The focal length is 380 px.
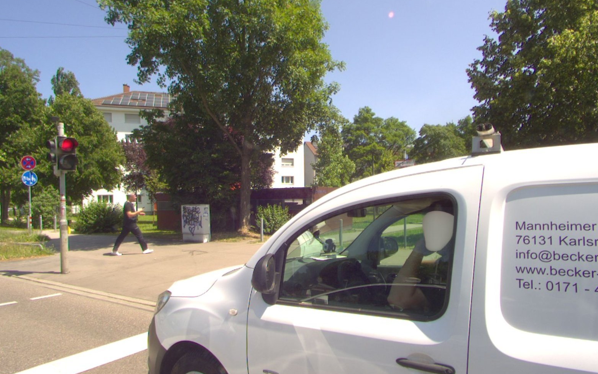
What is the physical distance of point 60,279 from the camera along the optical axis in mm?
7750

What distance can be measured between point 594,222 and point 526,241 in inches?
9.0

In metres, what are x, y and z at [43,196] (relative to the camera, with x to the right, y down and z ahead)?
(-17.45, 0.63, 25.20)

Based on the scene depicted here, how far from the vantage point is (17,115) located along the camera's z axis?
32.2 metres

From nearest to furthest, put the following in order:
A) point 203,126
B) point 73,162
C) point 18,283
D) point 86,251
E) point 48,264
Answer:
1. point 18,283
2. point 73,162
3. point 48,264
4. point 86,251
5. point 203,126

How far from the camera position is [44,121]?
3063 cm

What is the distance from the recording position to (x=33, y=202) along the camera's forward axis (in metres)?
25.4

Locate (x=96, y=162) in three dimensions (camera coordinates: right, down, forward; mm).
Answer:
(-15570, -1789, 28579)

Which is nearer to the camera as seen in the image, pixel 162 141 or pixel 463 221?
pixel 463 221

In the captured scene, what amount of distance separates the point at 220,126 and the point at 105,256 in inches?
275

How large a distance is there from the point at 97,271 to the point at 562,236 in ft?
30.3

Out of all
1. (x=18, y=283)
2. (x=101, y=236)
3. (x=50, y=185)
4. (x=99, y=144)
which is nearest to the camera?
(x=18, y=283)

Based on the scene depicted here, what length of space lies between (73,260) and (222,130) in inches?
306

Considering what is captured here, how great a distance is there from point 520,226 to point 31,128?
38.9 meters

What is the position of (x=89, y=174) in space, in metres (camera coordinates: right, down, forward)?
(-15.85, -0.91, 28.17)

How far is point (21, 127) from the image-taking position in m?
34.5

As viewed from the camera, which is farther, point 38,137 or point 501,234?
point 38,137

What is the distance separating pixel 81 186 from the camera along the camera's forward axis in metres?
30.1

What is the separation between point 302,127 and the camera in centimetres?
1620

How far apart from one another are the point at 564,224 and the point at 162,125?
16.8m

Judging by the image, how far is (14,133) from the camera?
32.1 m

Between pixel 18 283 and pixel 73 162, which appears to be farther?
pixel 73 162

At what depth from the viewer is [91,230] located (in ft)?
62.5
